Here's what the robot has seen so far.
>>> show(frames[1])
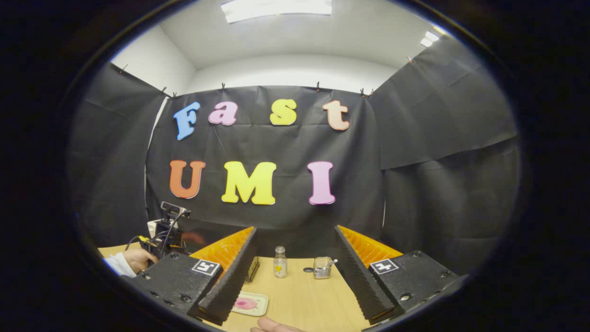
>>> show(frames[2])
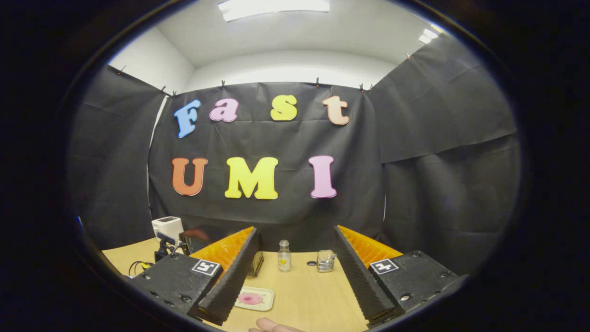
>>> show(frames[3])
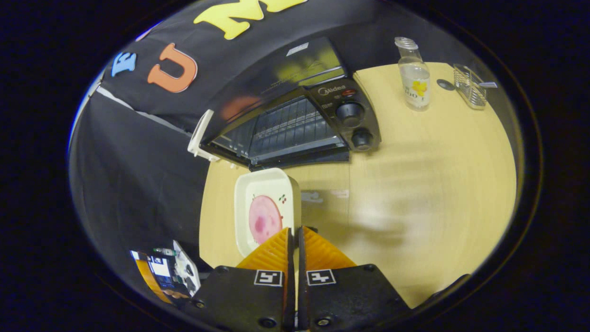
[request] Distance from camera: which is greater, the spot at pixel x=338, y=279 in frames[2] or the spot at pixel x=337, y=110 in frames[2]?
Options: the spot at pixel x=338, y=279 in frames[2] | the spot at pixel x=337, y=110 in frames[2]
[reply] the spot at pixel x=337, y=110 in frames[2]
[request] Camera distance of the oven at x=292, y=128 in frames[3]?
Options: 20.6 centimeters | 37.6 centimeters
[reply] 37.6 centimeters
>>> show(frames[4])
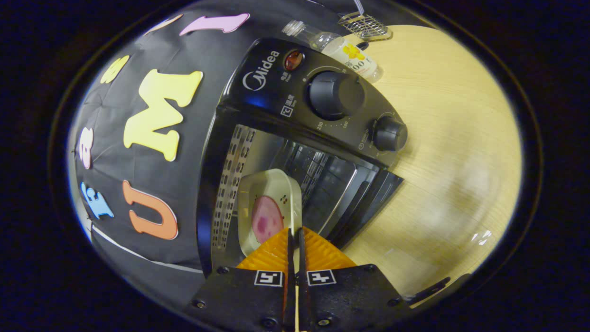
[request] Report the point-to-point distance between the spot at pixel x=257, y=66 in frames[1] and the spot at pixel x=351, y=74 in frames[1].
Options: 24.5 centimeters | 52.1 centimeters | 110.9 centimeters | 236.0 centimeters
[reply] 110.9 centimeters
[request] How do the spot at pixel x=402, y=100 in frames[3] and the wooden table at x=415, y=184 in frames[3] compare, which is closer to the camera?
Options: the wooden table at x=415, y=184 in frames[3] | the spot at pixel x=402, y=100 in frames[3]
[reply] the wooden table at x=415, y=184 in frames[3]
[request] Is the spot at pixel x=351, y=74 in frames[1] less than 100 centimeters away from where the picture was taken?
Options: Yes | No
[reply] No
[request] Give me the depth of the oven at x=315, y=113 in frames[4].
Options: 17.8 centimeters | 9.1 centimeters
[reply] 9.1 centimeters
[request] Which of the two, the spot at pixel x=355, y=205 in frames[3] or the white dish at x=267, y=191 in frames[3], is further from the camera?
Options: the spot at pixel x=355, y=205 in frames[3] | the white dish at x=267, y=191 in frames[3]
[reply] the spot at pixel x=355, y=205 in frames[3]
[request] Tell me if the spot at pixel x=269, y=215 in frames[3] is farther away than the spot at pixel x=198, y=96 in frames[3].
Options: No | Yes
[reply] No
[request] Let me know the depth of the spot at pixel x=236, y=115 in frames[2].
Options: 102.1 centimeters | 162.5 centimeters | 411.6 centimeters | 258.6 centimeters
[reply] 102.1 centimeters
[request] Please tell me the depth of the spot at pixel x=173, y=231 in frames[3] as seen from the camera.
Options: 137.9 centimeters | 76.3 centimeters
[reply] 76.3 centimeters
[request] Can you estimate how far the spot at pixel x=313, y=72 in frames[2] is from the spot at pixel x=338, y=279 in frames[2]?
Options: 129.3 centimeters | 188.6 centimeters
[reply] 188.6 centimeters
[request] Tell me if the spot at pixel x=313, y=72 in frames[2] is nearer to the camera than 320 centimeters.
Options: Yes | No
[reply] Yes
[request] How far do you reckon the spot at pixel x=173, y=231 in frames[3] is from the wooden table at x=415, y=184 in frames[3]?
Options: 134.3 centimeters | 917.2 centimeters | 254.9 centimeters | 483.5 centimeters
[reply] 134.3 centimeters
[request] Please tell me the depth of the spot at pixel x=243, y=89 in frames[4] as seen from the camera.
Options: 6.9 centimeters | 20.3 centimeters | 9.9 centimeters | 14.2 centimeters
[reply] 6.9 centimeters
